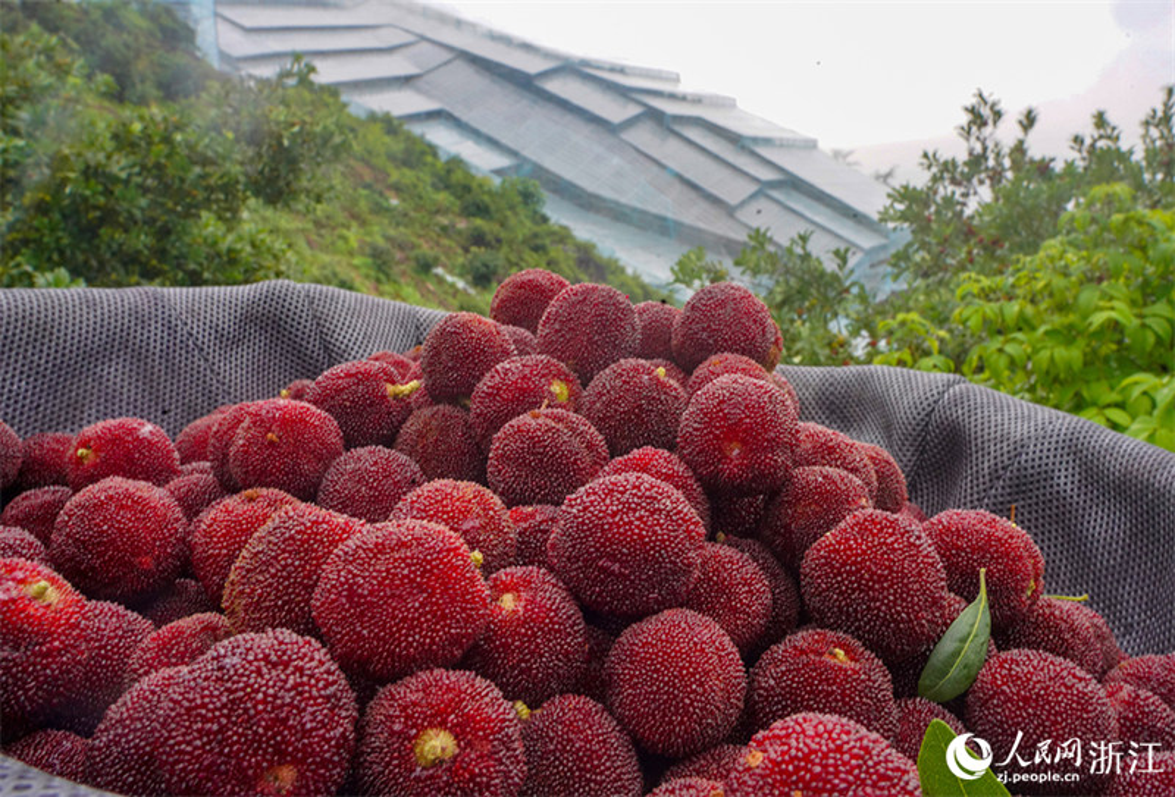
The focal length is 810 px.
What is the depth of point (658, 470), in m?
0.189
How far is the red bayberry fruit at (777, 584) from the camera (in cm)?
18.2
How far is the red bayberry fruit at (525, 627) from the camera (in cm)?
14.9
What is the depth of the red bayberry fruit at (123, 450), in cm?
21.9
